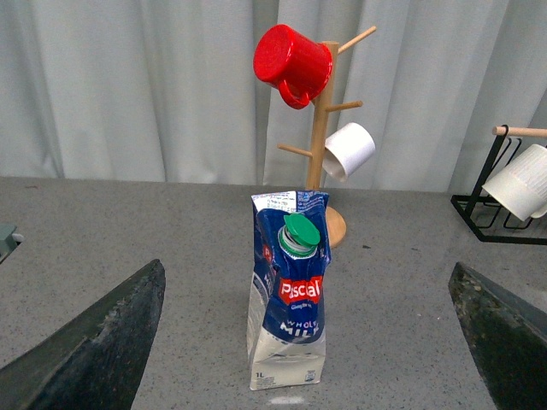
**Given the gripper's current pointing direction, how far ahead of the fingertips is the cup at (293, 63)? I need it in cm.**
33.2

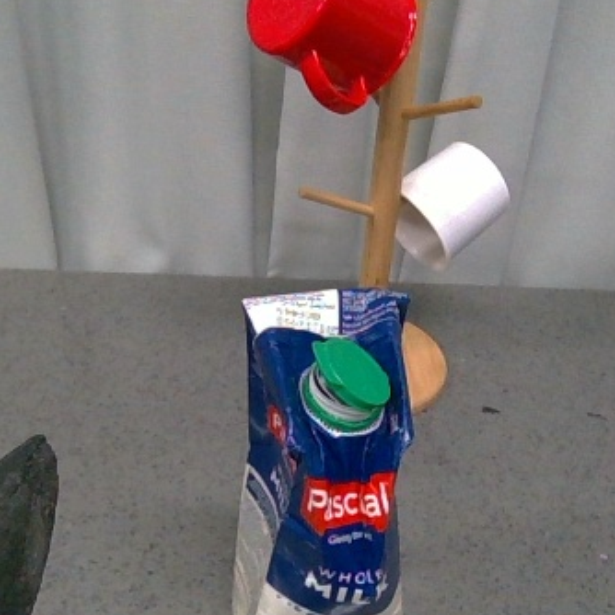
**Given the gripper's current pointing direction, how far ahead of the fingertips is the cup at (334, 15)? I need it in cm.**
33.2

